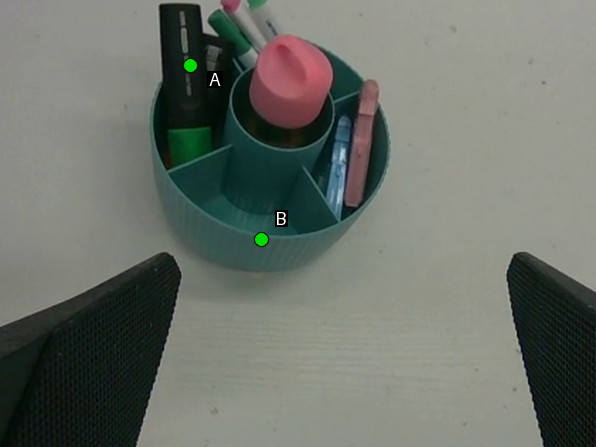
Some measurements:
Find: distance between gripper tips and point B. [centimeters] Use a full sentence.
The gap from the gripper tips to point B is around 16.8 centimetres.
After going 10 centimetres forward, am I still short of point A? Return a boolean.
true
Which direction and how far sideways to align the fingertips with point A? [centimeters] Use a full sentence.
The horizontal offset in the image from the tool tip to point A is 9.5 centimetres to the left.
